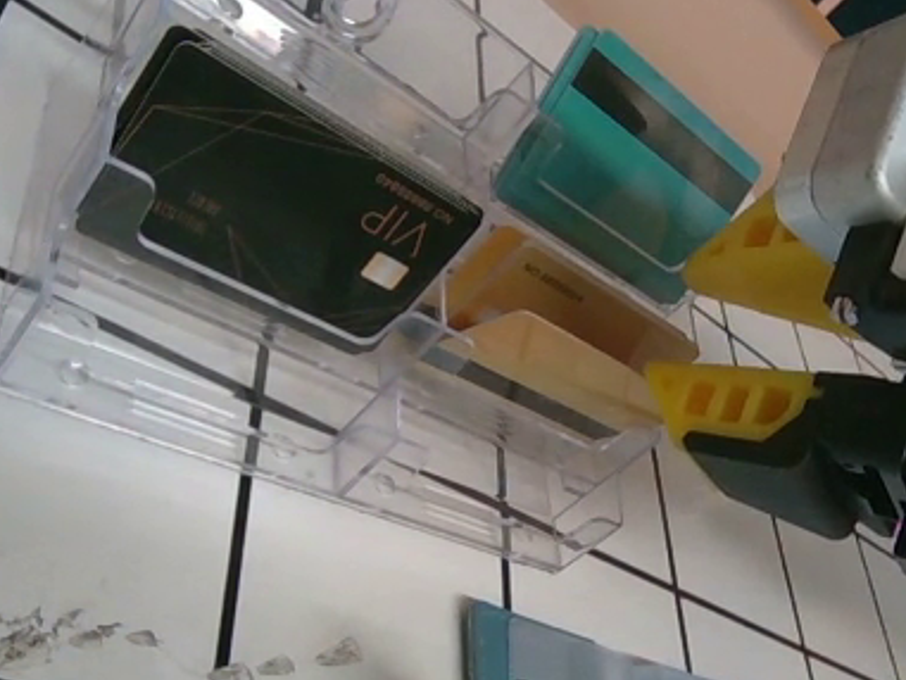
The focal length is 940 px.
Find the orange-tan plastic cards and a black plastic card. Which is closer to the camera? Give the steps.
Orange-tan plastic cards: pixel (550, 343), depth: about 27.4 cm
Black plastic card: pixel (277, 189), depth: about 22.6 cm
Comparison: 22.6 < 27.4
Closer: black plastic card
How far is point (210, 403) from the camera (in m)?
0.258
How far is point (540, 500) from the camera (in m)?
0.348
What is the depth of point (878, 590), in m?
0.541
